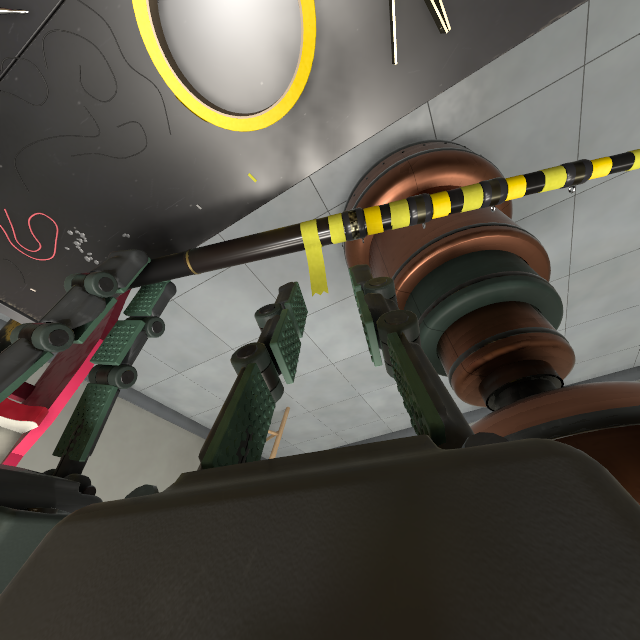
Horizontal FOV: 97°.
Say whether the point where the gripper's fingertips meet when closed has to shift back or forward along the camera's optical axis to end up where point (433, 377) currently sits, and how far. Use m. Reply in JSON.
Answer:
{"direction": "back", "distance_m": 0.082}

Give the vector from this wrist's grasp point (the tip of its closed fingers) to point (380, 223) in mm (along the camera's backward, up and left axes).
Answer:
(-10, 53, -34)

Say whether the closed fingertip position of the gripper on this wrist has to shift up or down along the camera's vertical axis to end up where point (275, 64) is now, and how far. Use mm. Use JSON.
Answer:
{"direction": "up", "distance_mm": 141}

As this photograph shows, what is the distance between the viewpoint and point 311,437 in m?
2.198

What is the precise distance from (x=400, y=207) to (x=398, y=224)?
1.0cm

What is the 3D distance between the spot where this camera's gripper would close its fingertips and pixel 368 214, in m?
0.065

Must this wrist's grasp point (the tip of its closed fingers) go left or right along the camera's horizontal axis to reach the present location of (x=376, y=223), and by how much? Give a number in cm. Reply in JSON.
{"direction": "right", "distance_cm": 3.2}

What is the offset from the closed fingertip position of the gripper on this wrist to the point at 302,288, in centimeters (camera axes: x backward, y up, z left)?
(-103.5, 12.6, 8.0)

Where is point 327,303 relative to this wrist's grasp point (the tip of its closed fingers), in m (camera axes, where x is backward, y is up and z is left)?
(-1.098, 0.065, -0.030)

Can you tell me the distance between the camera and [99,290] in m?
0.170

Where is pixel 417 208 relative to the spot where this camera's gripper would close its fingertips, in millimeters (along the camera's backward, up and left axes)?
(-4, 60, -56)

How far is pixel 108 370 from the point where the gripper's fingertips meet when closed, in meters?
0.150

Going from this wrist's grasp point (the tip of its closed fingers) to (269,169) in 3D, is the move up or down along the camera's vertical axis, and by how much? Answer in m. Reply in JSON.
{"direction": "up", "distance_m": 0.100}

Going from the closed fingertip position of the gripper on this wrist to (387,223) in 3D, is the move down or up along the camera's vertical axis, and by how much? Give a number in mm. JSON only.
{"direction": "up", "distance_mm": 53}

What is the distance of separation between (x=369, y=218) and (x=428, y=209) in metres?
0.036

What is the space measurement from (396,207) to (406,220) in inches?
0.41

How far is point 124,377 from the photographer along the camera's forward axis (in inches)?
7.26

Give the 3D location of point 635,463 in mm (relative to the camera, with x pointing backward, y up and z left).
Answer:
(-245, -125, -276)

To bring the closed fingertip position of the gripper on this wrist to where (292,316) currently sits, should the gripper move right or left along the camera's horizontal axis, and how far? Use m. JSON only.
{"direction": "left", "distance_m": 0.020}

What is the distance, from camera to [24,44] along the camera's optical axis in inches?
6.12
